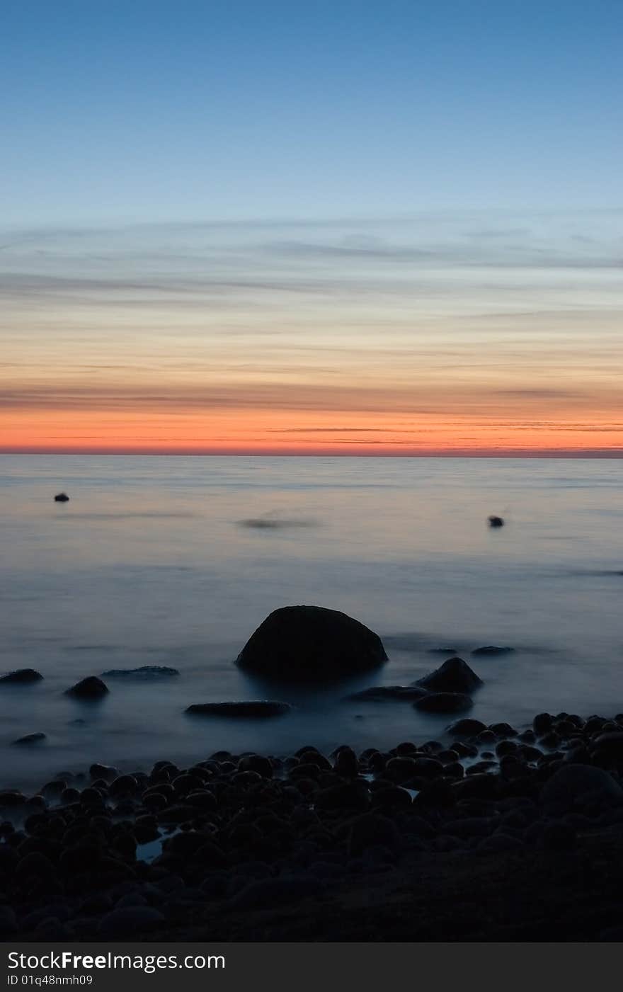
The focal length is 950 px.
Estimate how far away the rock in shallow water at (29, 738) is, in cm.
1068.0
